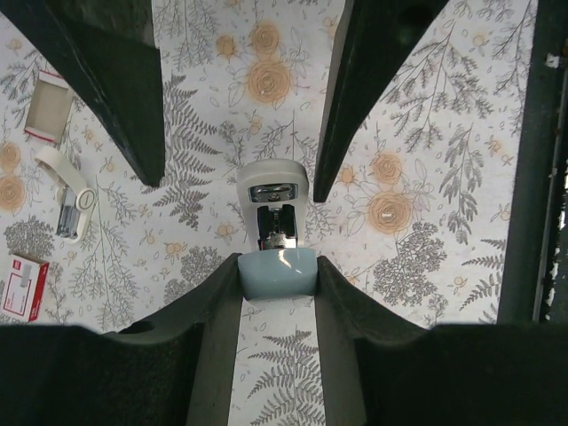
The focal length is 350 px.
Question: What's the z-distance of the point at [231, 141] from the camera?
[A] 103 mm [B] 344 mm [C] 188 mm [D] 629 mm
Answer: [B]

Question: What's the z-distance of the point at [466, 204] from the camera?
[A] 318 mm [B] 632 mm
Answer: [A]

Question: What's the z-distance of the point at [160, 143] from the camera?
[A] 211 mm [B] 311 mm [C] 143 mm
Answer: [C]

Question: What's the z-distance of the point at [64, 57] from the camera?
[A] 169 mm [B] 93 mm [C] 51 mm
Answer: [B]

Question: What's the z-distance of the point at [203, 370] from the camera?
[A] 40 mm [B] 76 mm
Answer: [B]

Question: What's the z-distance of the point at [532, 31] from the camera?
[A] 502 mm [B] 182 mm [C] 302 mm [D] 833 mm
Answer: [C]

